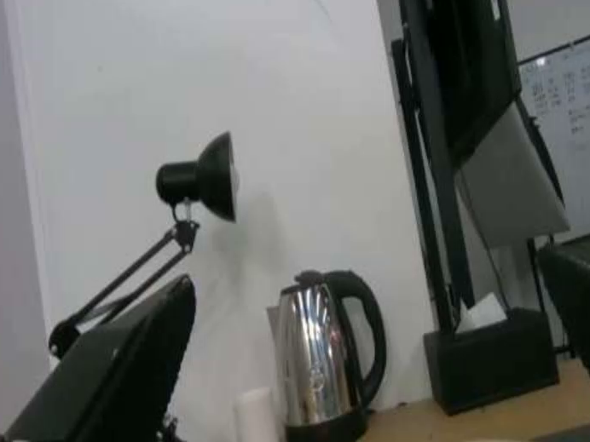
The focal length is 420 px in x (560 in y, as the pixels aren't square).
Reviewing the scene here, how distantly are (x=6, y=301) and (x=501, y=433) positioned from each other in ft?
3.129

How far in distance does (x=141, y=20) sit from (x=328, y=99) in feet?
1.483

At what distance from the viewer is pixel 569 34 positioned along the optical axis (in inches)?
102.59

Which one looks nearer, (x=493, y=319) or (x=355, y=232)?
(x=493, y=319)

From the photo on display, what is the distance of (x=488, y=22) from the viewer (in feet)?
2.505

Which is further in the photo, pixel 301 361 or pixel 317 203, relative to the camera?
pixel 317 203

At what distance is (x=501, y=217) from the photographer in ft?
5.926

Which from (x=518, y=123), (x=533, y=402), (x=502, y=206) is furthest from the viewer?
(x=502, y=206)

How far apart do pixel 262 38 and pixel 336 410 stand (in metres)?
0.589

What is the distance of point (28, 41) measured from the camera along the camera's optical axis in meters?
1.029

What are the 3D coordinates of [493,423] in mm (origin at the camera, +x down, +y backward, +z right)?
(230, -594, 300)

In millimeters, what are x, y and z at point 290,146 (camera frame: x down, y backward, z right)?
(-115, -877, -6)

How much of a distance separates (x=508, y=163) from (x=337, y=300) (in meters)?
1.251

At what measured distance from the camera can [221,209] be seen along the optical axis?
0.702 m

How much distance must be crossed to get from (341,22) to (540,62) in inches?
83.32

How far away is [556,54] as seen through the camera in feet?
7.838

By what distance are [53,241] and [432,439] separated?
0.871m

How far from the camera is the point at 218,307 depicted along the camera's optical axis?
2.936 ft

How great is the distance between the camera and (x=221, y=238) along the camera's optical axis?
90.1 centimetres

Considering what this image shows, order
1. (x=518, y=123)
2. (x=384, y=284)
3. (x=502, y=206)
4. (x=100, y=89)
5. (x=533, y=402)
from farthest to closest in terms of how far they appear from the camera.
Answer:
(x=502, y=206) → (x=518, y=123) → (x=100, y=89) → (x=384, y=284) → (x=533, y=402)

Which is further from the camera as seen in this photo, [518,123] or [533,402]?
[518,123]

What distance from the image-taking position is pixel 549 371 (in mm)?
663

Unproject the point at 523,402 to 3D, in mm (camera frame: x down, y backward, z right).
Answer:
(221, -634, 372)
